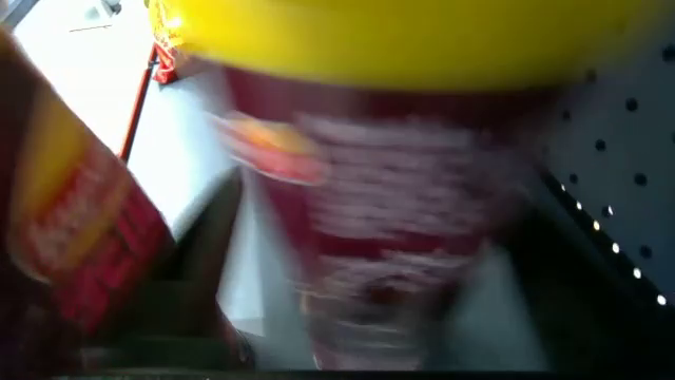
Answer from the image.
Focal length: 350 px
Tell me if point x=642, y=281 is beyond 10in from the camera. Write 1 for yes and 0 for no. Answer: 0
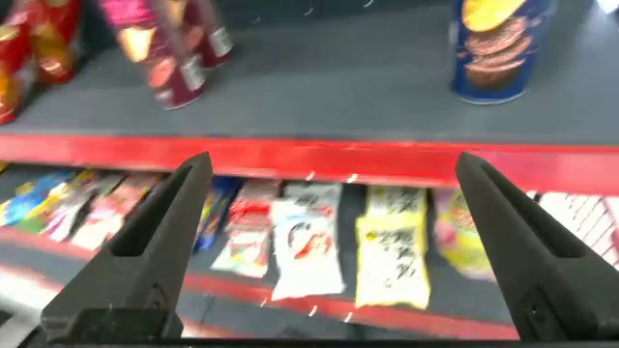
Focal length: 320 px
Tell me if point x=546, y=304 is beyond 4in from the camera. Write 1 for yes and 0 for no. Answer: 0
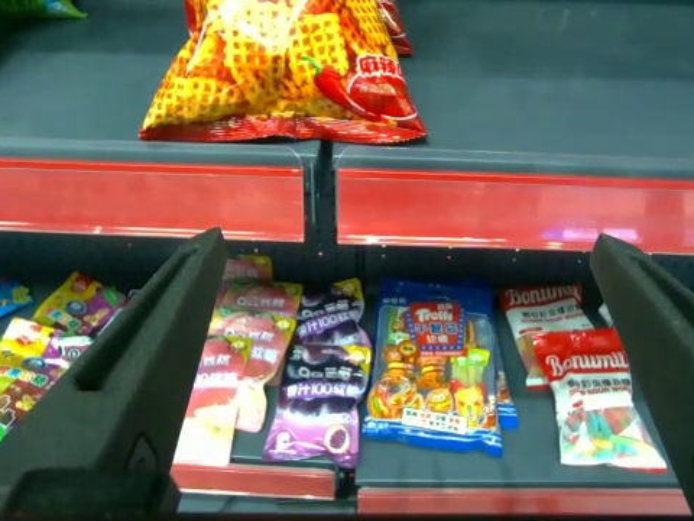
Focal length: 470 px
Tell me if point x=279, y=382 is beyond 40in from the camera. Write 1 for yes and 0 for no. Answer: 0
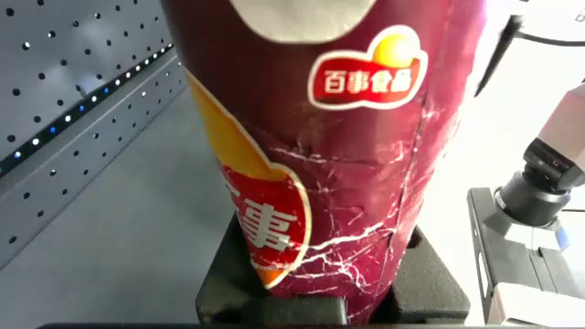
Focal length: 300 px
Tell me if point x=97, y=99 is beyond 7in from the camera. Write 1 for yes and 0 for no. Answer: 1
